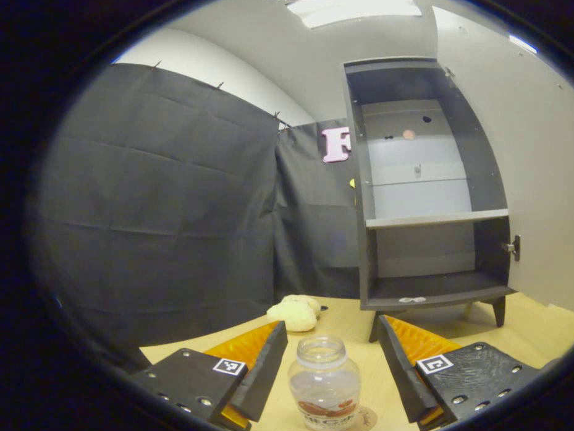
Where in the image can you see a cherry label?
[327,414]

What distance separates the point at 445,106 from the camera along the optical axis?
46.2cm

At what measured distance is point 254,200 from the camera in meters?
1.171

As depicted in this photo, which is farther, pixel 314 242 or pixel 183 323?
pixel 314 242

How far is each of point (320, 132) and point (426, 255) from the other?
112.1cm

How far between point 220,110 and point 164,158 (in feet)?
1.739

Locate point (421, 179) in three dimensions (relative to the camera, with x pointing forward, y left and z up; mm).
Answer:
(560, -458, 148)

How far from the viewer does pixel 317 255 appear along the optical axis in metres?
1.026

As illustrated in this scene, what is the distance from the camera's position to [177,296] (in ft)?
2.386

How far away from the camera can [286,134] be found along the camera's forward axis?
4.535 ft

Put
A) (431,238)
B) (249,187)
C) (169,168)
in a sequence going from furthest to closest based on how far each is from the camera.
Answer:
1. (249,187)
2. (169,168)
3. (431,238)

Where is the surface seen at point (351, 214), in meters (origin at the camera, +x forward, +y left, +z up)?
(0.979, -0.330, 0.004)

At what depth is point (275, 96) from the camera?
6.622 feet

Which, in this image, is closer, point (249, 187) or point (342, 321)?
point (342, 321)

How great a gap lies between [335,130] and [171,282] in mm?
1367

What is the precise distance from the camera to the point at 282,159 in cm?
130.1

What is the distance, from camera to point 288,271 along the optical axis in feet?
3.584

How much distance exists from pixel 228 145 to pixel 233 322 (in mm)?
1111
